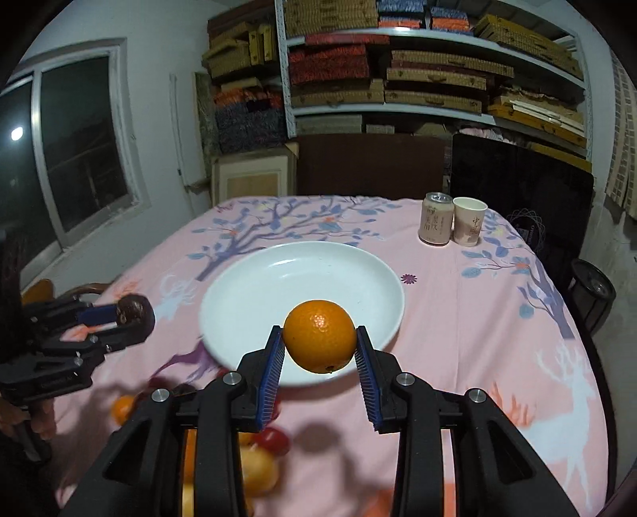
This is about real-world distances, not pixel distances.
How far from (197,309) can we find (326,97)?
1286 mm

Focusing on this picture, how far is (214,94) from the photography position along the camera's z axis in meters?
1.32

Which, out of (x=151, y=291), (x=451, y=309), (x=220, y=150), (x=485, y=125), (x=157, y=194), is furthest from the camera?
(x=220, y=150)

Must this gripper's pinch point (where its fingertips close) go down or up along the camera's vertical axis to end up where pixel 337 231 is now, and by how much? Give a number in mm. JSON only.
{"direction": "up", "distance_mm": 119}

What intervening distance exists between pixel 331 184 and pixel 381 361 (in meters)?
1.37

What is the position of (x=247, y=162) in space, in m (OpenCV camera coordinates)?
(-0.465, -0.691, 1.401)

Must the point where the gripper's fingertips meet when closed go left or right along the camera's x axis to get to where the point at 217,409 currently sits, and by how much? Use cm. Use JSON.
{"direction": "left", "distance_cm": 3.3}

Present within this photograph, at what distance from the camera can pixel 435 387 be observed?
206 millimetres

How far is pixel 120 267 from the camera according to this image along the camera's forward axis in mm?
1056

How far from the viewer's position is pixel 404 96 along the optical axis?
977mm

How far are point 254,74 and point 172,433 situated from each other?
196.1cm

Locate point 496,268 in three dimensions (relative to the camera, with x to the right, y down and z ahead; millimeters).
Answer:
(308, -5, 349)

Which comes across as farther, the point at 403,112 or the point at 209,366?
the point at 403,112

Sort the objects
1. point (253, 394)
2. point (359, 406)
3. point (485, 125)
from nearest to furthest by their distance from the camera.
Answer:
point (253, 394)
point (359, 406)
point (485, 125)

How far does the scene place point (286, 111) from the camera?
4.035 feet

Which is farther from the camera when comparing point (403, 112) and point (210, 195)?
point (210, 195)

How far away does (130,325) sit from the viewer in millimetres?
143

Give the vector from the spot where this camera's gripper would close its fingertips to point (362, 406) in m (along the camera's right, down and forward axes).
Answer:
(0.039, 0.092, 0.076)

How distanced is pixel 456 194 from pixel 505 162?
1.111 feet

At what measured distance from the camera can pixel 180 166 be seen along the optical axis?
51.31 inches

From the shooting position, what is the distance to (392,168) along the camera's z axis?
3.951ft

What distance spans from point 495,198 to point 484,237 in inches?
32.78

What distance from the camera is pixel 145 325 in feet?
0.50

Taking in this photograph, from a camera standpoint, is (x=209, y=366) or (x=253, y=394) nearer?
(x=253, y=394)

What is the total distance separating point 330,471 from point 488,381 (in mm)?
183

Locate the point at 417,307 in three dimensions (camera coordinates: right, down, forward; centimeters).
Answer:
(13.1, 4.9, 30.9)

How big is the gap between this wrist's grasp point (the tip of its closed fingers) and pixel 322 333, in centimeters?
2.3
